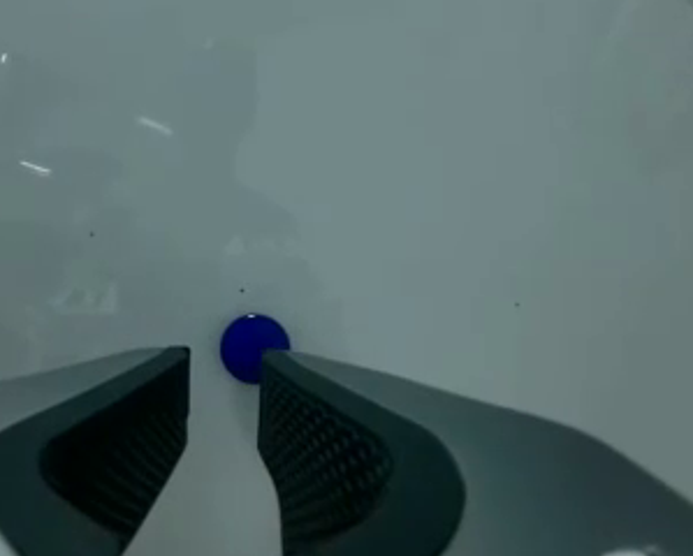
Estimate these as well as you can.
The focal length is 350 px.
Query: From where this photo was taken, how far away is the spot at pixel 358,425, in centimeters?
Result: ~7.7 cm.
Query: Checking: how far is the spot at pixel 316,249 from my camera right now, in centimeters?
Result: ~16.1 cm.
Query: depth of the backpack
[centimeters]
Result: I can't spot any backpack.
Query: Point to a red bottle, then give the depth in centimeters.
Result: I can't spot any red bottle.
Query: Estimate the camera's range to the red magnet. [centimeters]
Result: The camera can't see the red magnet from here.
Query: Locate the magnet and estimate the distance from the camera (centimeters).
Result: 253,346, 15.4 cm
